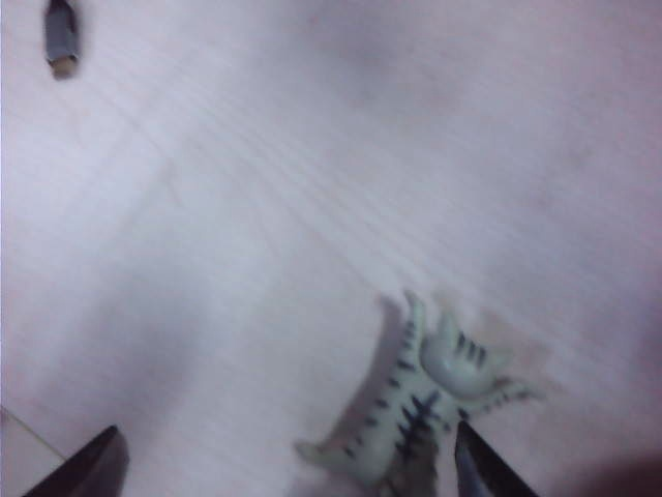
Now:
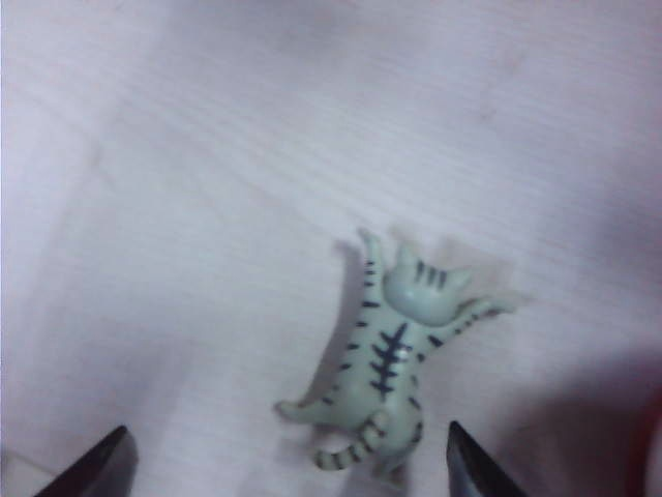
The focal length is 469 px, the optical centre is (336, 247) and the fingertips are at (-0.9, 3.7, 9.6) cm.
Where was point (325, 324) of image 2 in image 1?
[356, 372]
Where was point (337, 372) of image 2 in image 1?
[363, 425]
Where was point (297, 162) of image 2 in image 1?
[355, 213]
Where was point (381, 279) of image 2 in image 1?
[419, 343]
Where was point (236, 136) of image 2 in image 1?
[301, 178]
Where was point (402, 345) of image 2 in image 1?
[431, 413]
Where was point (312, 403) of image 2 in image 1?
[333, 450]
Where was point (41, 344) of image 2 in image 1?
[82, 338]
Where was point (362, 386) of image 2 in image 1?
[386, 446]
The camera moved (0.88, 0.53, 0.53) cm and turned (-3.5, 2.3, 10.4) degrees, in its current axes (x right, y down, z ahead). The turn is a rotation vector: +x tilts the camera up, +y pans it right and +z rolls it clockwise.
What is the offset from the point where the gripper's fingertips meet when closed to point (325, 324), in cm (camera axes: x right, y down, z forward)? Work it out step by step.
Match in image 1: (356, 372)
Lens distortion: small
Without the rotation = (356, 372) rotated by (3.5, -2.3, -10.4) degrees = (356, 338)
Shift in x = 356 - 325 = 31 px
Pixels from centre = 356 - 336 = 20 px
Depth = (focal length * move right - pixels from centre * move ahead) / shift = (469 * 0.88 - 20 * 0.53) / 31 = (412.72 - 10.6) / 31 = 402.12 / 31 = 13.0 cm
Right of the camera = (x - centre x) * depth / focal length = (325 - 336) * 13.0 / 469 = -0.3 cm
Down from the camera = (y - centre y) * depth / focal length = (324 - 247) * 13.0 / 469 = 2.1 cm
Offset = (right, down, depth) - fingertips = (-0.3, 2.1, 13.0) - (-0.9, 3.7, 9.6) = (0.6, -1.6, 3.4) cm
Between the fingers? no
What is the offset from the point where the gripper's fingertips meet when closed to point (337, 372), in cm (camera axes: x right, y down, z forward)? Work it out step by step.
Match in image 1: (363, 425)
Lens distortion: small
Without the rotation = (363, 425) rotated by (3.5, -2.3, -10.4) degrees = (372, 387)
Shift in x = 372 - 337 = 35 px
Pixels from centre = 372 - 336 = 36 px
Depth = (focal length * move right - pixels from centre * move ahead) / shift = (469 * 0.88 - 36 * 0.53) / 35 = (412.72 - 19.08) / 35 = 393.64 / 35 = 11.2 cm
Right of the camera = (x - centre x) * depth / focal length = (337 - 336) * 11.2 / 469 = 0.0 cm
Down from the camera = (y - centre y) * depth / focal length = (372 - 247) * 11.2 / 469 = 3.0 cm
Offset = (right, down, depth) - fingertips = (0.0, 3.0, 11.2) - (-0.9, 3.7, 9.6) = (0.9, -0.7, 1.6) cm
Between the fingers? no
